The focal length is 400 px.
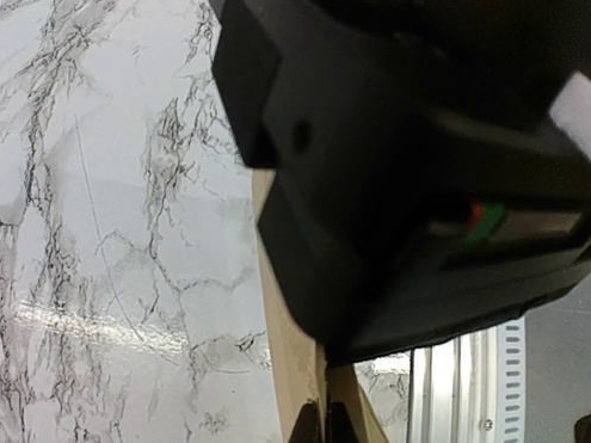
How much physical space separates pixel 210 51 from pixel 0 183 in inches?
8.45

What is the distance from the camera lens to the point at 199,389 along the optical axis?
9.97 inches

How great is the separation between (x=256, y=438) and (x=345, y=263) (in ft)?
0.862

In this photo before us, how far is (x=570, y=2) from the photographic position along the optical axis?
34 millimetres

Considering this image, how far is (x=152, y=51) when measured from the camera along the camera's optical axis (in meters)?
0.327

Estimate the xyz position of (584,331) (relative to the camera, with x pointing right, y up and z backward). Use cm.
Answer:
(31.5, -12.4, -35.3)

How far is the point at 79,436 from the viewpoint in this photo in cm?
22.1

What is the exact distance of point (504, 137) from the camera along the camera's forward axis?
3.1cm

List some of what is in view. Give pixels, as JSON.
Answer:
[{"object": "envelope", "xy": [291, 358]}]

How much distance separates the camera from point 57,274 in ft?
0.828

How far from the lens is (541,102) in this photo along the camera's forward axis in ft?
0.140

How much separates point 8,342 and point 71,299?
5.9 centimetres

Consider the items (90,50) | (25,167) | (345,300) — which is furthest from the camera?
(90,50)

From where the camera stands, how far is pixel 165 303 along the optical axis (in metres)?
0.266

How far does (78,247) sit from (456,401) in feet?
1.044

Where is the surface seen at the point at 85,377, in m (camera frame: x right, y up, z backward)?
(-0.143, -0.106, -0.236)

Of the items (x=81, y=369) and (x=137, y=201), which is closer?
(x=81, y=369)

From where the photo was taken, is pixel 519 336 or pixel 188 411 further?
pixel 519 336
